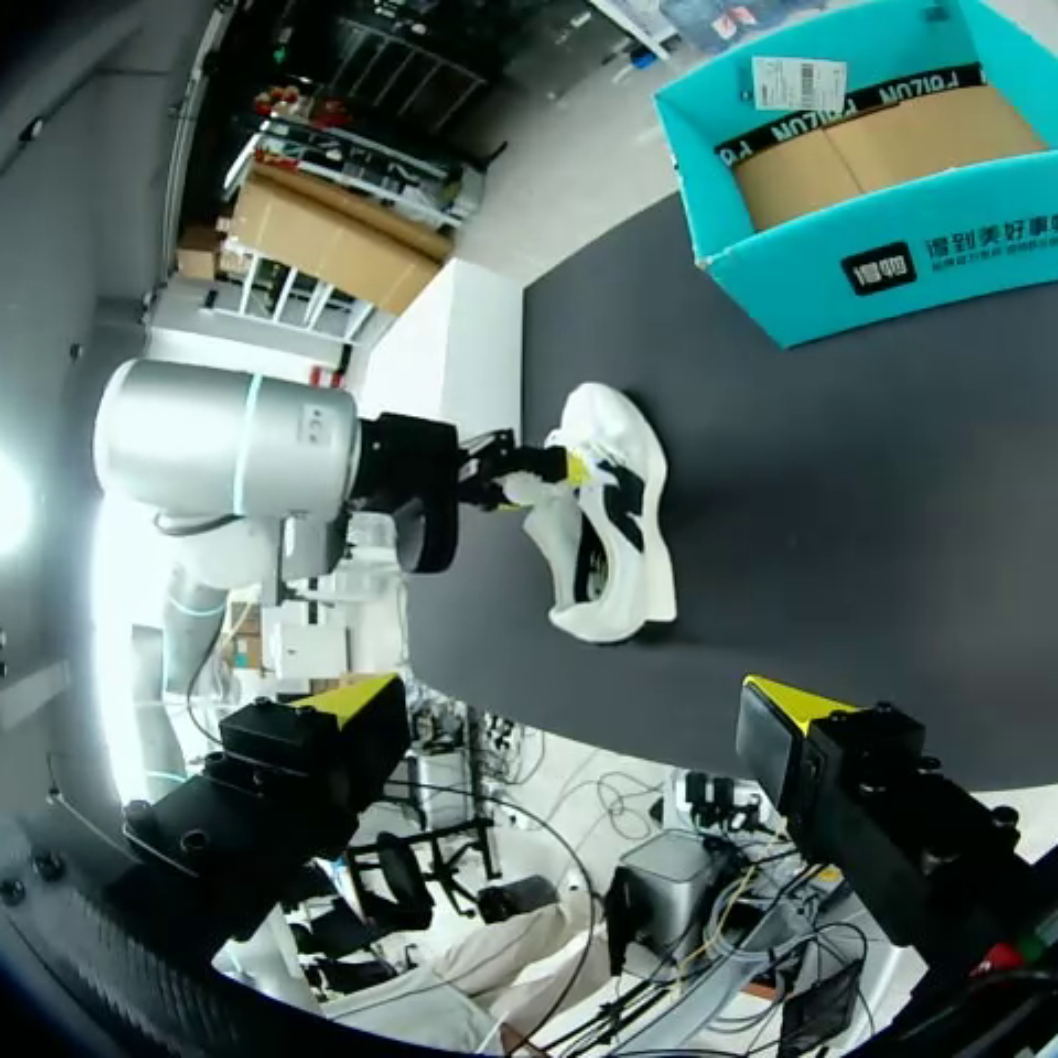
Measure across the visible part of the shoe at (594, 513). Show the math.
Physical span ≈ 13.3 cm
Edge pixels: (527, 518), (656, 509)
Span in the image = sqrt((656 - 527)^2 + (518 - 509)^2) = 129 px
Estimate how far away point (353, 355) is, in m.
4.737
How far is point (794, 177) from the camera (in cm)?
37.5
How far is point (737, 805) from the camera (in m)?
0.954
